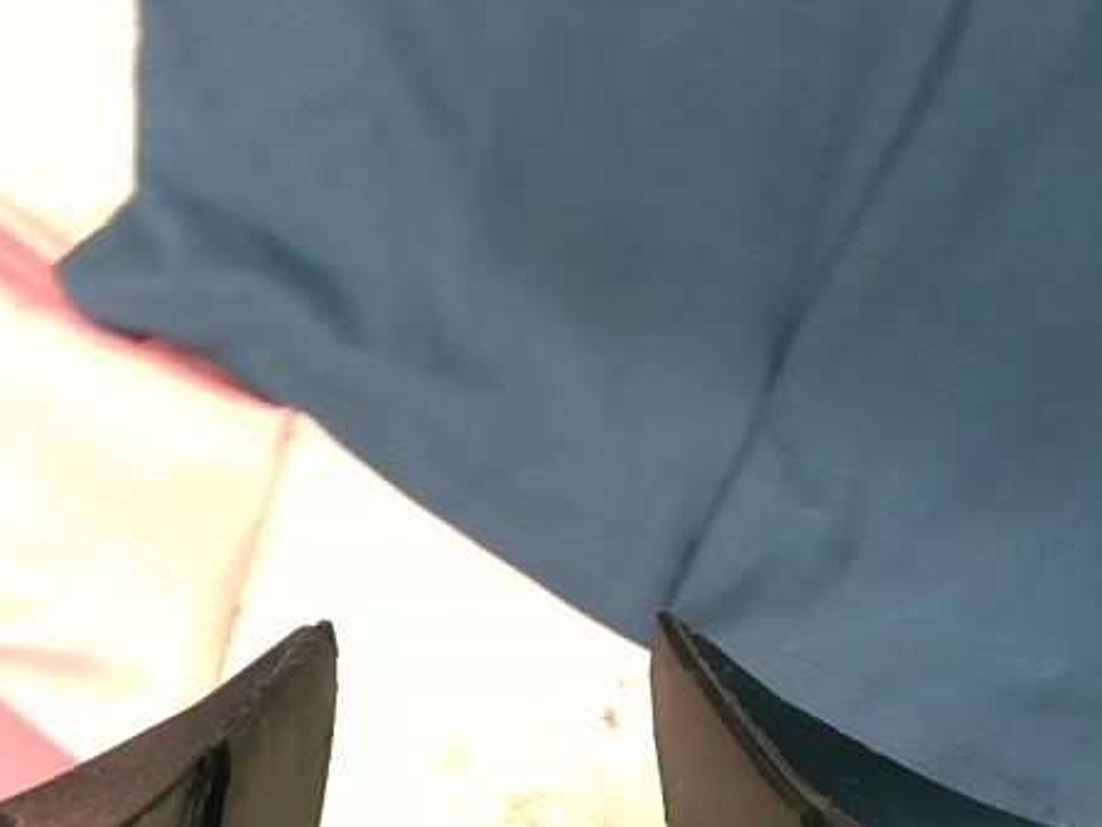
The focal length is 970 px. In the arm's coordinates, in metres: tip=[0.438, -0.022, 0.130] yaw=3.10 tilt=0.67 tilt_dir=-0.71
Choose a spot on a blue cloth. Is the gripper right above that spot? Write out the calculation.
Blue cloth: pixel (793, 285)
Where the gripper would land: (736, 416)
Gap right in the image: about 0.011 m
Gap up in the image: about 0.033 m
Image right, in the arm's axes = (cos(yaw), sin(yaw)) = (cos(3.10), sin(3.10)) = (-0.999, 0.042)
Image up, in the arm's axes = (-sin(yaw), cos(yaw)) = (-0.042, -0.999)
Move = gap right * image right + gap up * image up = 0.011 * (-0.999, 0.042) + 0.033 * (-0.042, -0.999) = (-0.012, -0.033) m
Goal = tip + move = (0.438, -0.022) + (-0.012, -0.033) = (0.426, -0.055) m
Length of the move = sqrt((-0.012)^2 + (-0.033)^2) = 0.035 m
Lined up (within 0.02 m)? 0.035 >= 0.02, so no
